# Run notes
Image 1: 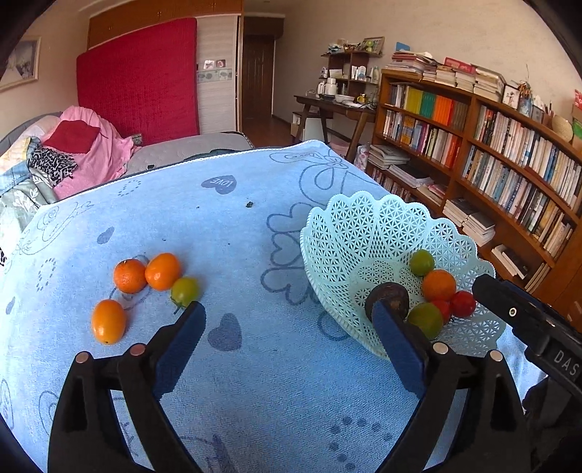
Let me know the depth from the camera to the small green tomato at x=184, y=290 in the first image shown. 0.183 meters
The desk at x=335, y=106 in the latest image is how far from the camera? 1.627 meters
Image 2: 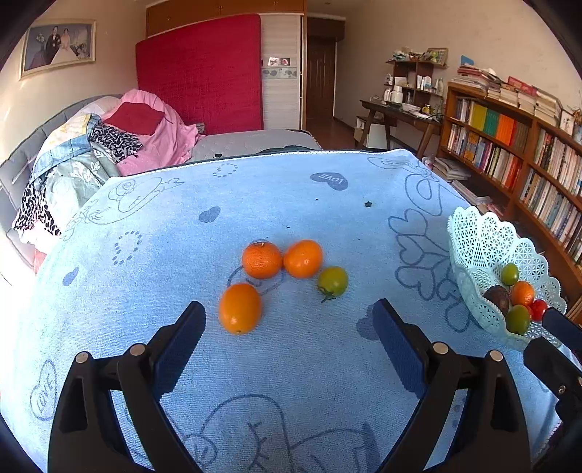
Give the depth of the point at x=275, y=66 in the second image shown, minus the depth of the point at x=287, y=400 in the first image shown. 2.352 meters
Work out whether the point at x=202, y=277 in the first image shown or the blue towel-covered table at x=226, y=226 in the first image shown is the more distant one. the blue towel-covered table at x=226, y=226 in the first image shown
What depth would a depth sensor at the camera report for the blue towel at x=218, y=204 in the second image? 0.324 meters
